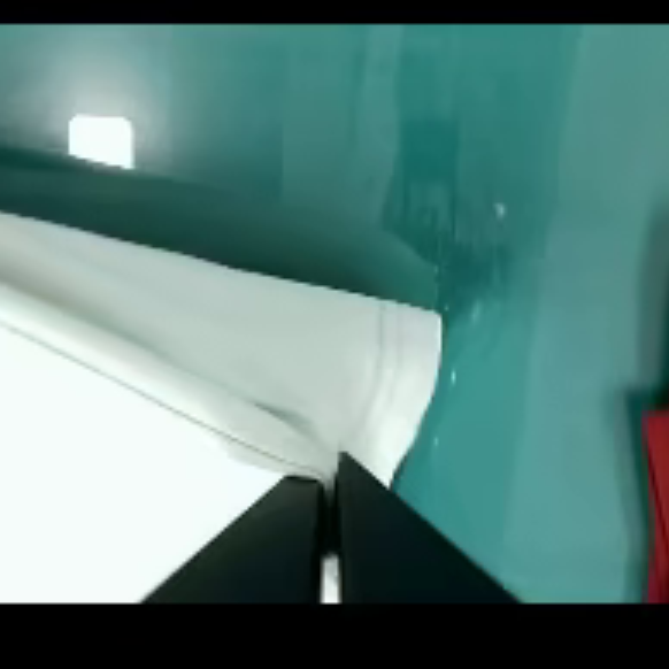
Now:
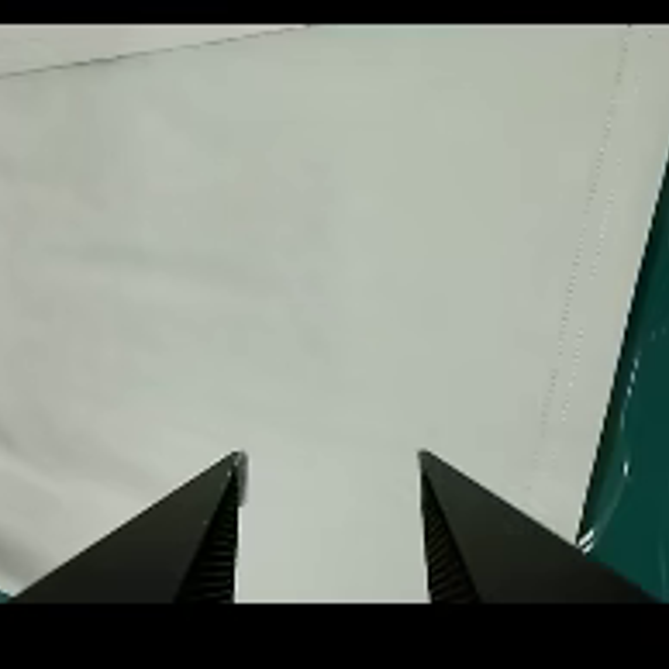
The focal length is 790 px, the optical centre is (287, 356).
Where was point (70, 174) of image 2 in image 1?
out of view
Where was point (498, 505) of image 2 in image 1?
on the gripper
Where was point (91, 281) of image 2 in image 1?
out of view
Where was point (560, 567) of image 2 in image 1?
on the gripper
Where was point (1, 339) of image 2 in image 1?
out of view
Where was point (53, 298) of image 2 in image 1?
out of view
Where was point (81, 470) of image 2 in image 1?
out of view
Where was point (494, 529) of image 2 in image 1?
on the gripper
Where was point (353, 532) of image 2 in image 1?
out of view
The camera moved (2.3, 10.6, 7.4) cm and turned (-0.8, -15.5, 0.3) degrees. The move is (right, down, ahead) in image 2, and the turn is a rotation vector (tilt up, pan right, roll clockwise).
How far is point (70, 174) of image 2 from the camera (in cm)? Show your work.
Match in image 1: out of view, so can't triangulate
Estimated depth: about 34.8 cm
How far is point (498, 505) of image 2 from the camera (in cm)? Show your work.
Match in image 1: it moves with the camera, so can't triangulate
Estimated depth: about 14.1 cm
